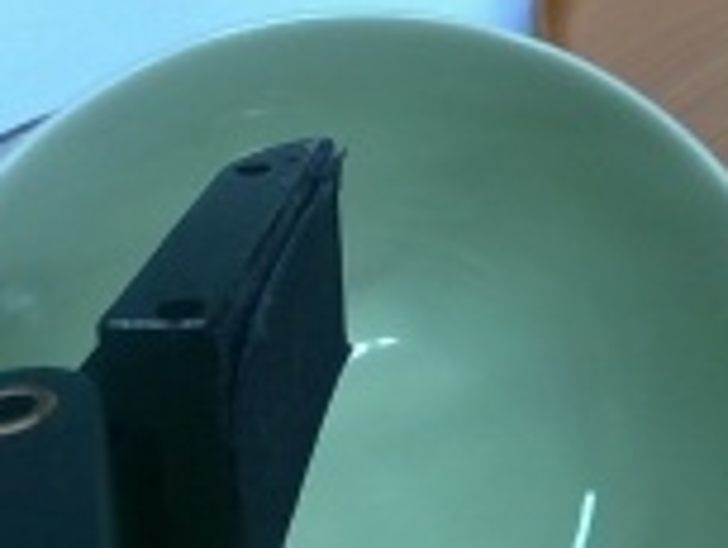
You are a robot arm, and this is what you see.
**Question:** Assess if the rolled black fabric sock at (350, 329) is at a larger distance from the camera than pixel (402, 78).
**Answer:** rolled black fabric sock not visible

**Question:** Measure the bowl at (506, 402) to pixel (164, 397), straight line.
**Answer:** about 13 cm

